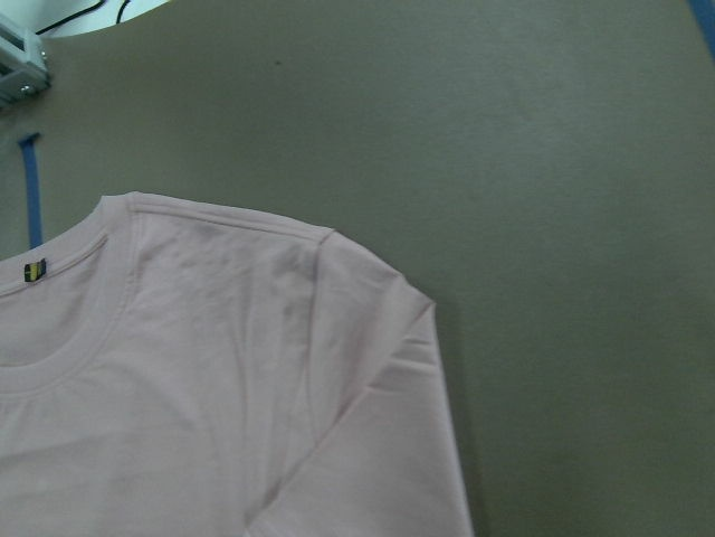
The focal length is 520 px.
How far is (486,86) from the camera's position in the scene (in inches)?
10.74

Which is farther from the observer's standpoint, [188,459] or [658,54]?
[188,459]

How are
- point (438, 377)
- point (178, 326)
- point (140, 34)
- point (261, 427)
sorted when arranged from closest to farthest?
point (438, 377) < point (261, 427) < point (178, 326) < point (140, 34)

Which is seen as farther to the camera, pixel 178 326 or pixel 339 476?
pixel 178 326

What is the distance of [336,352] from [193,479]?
0.104 metres

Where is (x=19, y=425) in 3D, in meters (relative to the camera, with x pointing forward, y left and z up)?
(0.313, 0.206, -0.097)

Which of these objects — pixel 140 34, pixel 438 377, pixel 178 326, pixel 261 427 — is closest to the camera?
pixel 438 377

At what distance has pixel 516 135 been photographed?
0.264 metres

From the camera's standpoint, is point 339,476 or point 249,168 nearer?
point 339,476

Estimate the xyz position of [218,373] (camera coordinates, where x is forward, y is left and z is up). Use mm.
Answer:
(282, 77, -58)

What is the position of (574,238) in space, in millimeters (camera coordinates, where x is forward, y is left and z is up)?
(246, -103, 13)

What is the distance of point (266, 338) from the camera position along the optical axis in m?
0.278

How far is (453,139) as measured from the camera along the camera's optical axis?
273 mm

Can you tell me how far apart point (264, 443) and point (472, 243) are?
14.8cm

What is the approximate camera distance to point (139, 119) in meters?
0.332

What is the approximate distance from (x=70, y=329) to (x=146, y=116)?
141mm

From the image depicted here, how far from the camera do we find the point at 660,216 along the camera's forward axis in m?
0.238

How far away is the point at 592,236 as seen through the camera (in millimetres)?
245

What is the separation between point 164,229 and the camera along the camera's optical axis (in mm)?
310

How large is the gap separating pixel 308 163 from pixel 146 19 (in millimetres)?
165

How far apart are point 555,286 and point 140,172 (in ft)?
0.832

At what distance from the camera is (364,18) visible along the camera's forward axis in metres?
0.301

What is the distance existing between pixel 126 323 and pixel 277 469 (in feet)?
0.411
